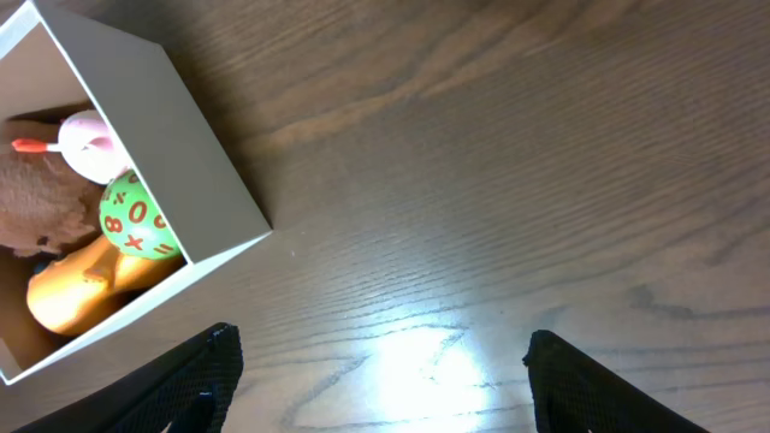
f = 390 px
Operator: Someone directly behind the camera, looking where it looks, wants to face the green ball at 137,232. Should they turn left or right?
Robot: left
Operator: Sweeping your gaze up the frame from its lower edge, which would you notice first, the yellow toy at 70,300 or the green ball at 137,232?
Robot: the yellow toy
